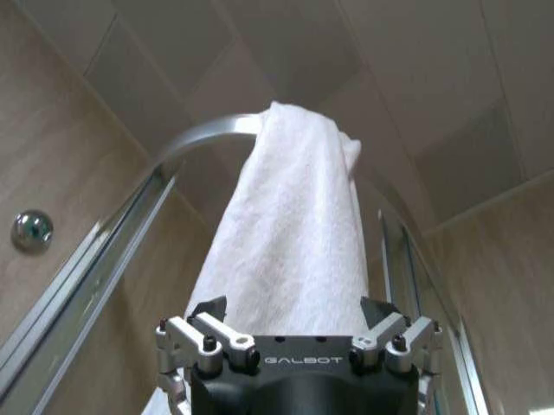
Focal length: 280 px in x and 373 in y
Input: As seen in the photo, which lies farther from the camera: the surface at column 303, row 81 or the surface at column 201, row 219? Answer in a sentence.
Output: Of the surface at column 303, row 81 and the surface at column 201, row 219, the one with the larger depth is the surface at column 201, row 219.
Input: What is the direct line distance between the white towel @ column 290, row 233 and the surface at column 303, row 81? Answer in a sentence.
Output: The estimated distance from the surface at column 303, row 81 to the white towel @ column 290, row 233 is 67.9 centimeters.
Input: Does the white towel @ column 290, row 233 lie farther from the camera than the surface at column 281, row 66? (Y/N)
Output: N.
Input: Can you tell if the surface at column 501, row 302 is more than 50 centimeters away from the camera? (Y/N)
Output: Y.
Input: How far is the surface at column 281, row 66 located from the surface at column 325, row 282? Answer in a sentence.
Output: Between the surface at column 281, row 66 and the surface at column 325, row 282, the distance is 74.9 centimeters.
